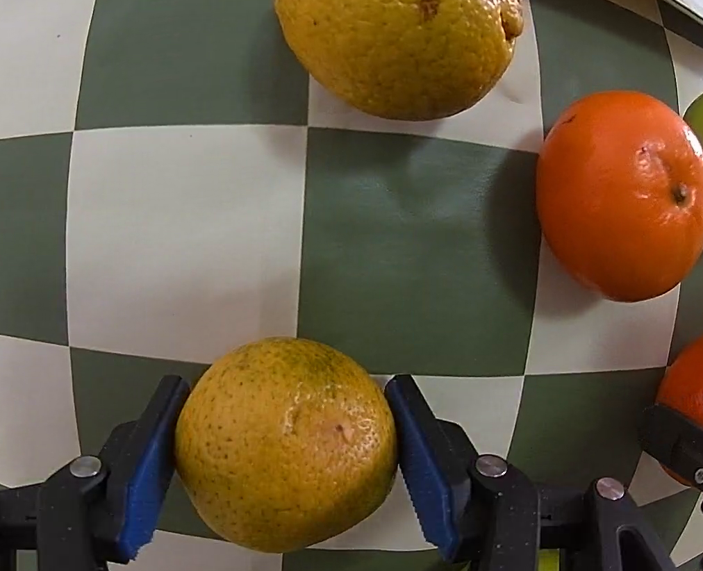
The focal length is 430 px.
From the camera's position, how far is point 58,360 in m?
0.130

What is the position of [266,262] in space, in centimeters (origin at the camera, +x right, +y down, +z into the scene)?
(-2.7, -0.7, 13.4)

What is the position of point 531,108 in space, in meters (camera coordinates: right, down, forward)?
(0.068, -0.063, 0.136)

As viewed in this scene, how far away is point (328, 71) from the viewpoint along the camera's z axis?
0.093 m

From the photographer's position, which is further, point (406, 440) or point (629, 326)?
point (629, 326)

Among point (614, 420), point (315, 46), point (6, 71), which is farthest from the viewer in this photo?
point (614, 420)

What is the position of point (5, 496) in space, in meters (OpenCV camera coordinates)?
(-0.066, 0.044, 0.056)

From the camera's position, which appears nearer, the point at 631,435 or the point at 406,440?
the point at 406,440

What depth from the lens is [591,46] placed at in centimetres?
13.6

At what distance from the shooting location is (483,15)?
0.076 meters

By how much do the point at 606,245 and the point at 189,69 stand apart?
13.9 centimetres

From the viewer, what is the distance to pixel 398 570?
155 millimetres

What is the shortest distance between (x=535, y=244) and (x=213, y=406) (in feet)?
0.389

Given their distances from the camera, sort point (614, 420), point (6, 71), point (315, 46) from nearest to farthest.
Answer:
point (315, 46), point (6, 71), point (614, 420)

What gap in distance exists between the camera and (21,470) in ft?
0.437

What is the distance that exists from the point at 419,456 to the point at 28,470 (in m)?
0.167

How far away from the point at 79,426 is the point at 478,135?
183mm

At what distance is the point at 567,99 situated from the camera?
137mm

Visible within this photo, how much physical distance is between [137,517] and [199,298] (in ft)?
0.265

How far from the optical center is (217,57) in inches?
4.85

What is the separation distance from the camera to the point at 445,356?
0.472ft

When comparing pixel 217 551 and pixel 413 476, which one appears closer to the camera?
pixel 413 476

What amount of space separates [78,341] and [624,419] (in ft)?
0.751
